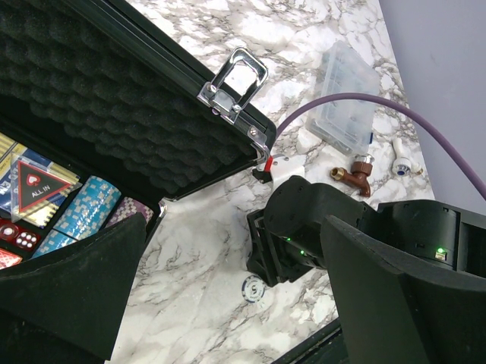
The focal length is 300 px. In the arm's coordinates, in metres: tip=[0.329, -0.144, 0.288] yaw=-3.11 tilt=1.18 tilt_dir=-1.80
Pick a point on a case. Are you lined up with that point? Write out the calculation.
Case: at (103, 95)
Where the gripper would land if it went straight down: (129, 242)
Gap right in the picture ≈ -0.059 m
Gap up in the picture ≈ 0.108 m
Picture right, in the arm's axes = (cos(yaw), sin(yaw)) = (cos(-3.11), sin(-3.11)) = (-1.000, -0.032)
Picture up, in the arm's axes = (-sin(yaw), cos(yaw)) = (0.032, -1.000)
Move = gap right * picture right + gap up * picture up = -0.059 * (-1.000, -0.032) + 0.108 * (0.032, -1.000) = (0.062, -0.106) m
Goal = tip + move = (0.329, -0.144) + (0.062, -0.106) = (0.391, -0.250) m
Length of the move = sqrt(0.062^2 + (-0.106)^2) = 0.123 m
Lined up (within 0.02 m)? 0.123 >= 0.02, so no
